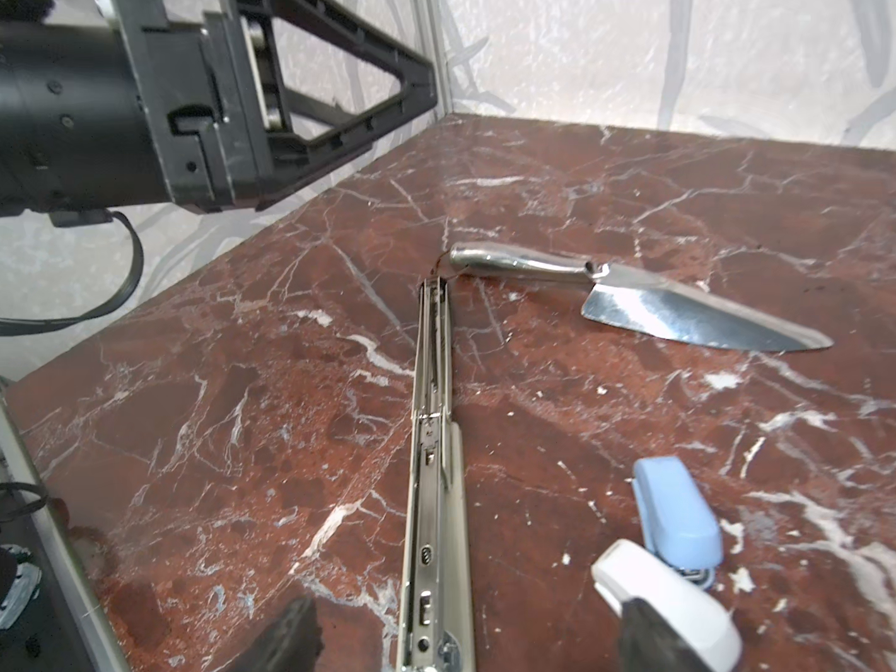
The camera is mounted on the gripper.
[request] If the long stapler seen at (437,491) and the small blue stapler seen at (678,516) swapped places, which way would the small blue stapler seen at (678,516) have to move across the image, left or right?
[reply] left
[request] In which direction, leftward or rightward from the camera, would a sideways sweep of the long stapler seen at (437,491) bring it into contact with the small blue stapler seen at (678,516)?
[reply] rightward
